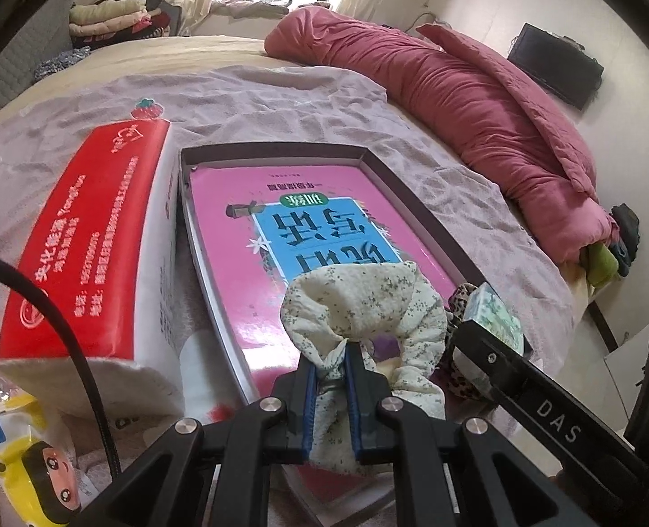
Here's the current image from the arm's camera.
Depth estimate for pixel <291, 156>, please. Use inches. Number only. 11.6
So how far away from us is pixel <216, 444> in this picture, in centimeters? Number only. 6.0
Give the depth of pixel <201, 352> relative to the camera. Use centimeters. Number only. 14.9
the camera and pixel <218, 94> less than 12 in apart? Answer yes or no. no
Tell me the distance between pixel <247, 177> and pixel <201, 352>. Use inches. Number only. 7.1
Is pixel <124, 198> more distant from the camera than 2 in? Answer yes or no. yes
